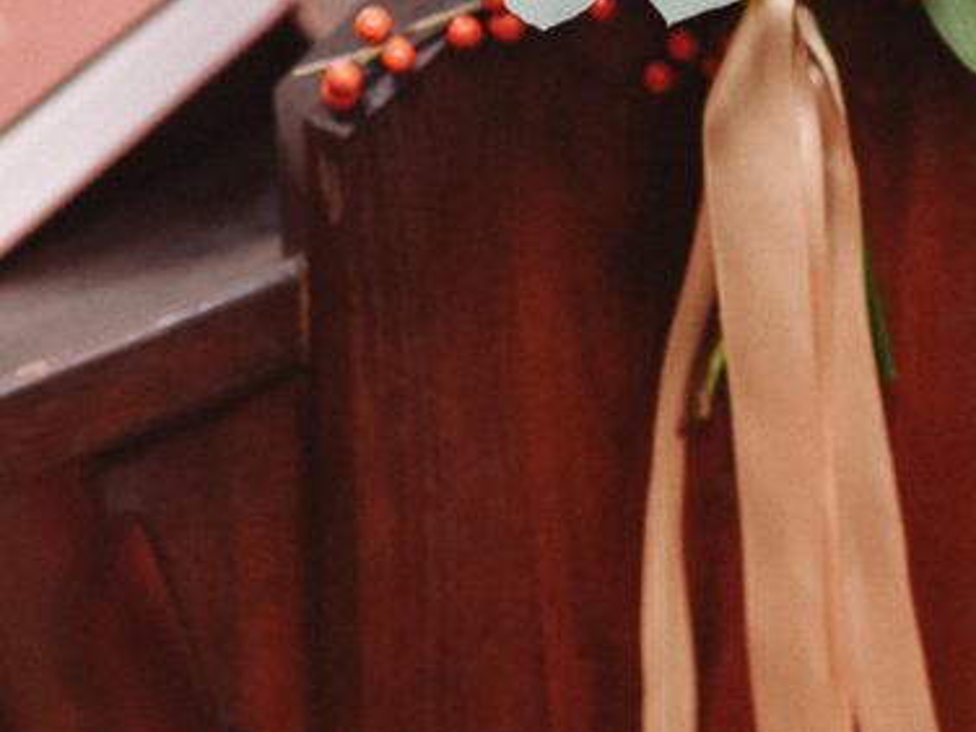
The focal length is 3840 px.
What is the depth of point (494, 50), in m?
1.001
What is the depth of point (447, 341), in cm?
102.4
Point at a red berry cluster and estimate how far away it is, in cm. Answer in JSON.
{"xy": [406, 42], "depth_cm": 98.8}
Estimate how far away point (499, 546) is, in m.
1.052
